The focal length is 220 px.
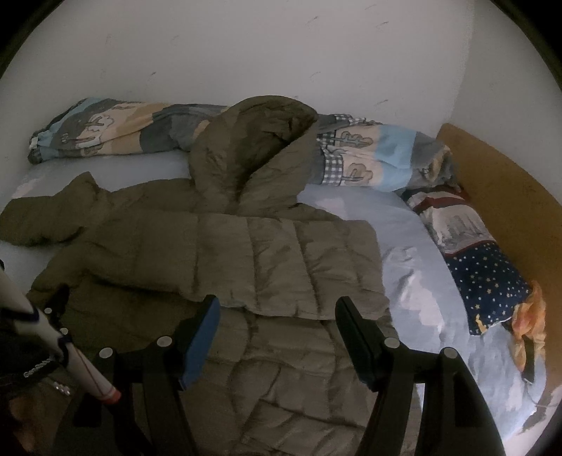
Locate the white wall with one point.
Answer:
(246, 53)

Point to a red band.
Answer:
(111, 397)

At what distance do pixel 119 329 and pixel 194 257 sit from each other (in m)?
0.121

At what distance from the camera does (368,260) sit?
307 millimetres

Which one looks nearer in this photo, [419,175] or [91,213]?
[91,213]

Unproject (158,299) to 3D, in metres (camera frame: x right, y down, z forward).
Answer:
(-0.126, 0.062, 0.200)

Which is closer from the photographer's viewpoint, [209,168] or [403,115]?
[209,168]

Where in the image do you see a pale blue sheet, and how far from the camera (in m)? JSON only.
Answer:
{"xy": [404, 267], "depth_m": 0.394}

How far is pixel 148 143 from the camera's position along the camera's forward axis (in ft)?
1.679

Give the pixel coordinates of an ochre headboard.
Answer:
[509, 210]

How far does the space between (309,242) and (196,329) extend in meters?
0.249

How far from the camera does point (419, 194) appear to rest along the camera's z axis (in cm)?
64.5

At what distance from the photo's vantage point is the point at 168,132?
0.516m

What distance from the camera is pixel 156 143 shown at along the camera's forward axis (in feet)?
1.715

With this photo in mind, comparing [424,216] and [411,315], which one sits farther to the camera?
[424,216]

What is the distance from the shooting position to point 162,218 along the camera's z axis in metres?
0.254

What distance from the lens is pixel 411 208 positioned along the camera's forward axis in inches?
25.60

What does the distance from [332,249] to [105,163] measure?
65.7 cm

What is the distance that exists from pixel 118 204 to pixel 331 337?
39.9cm

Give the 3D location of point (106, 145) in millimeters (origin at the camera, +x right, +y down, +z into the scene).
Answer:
(-535, -302, 472)

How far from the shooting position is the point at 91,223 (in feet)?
0.777
